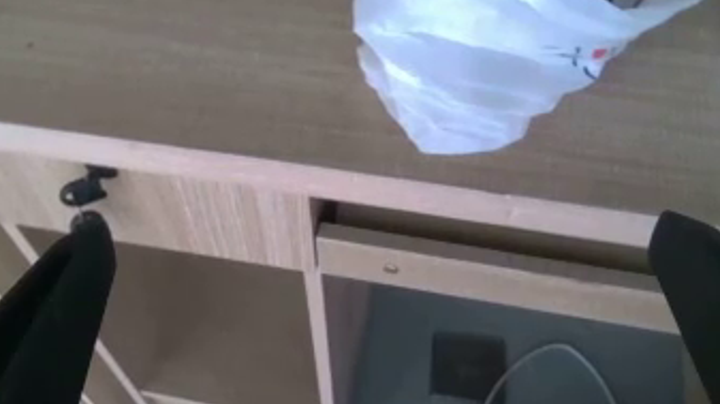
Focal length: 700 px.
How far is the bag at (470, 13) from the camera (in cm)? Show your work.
Physical span ~ 16.6 cm
Edge pixels: (355, 13), (674, 13)
Apparent span = 674 - 355 = 319 px
Depth = focal length * physical span / apparent span = 700 * 16.6 / 319 = 36.4 cm
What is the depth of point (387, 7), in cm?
34.1
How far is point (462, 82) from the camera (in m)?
0.358
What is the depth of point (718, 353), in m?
0.106
